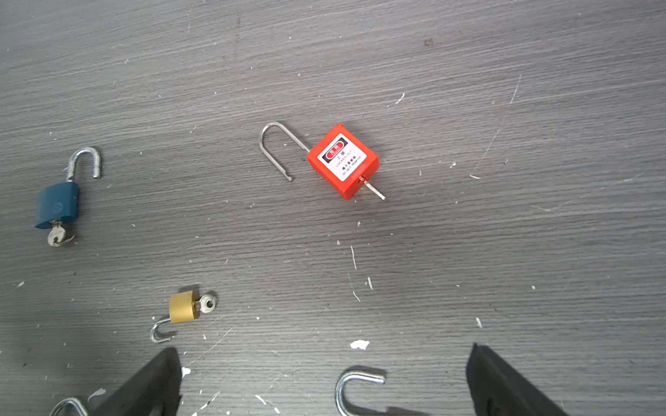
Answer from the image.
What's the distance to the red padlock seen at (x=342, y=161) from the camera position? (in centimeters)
22.9 cm
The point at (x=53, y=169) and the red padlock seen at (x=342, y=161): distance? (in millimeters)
318 mm
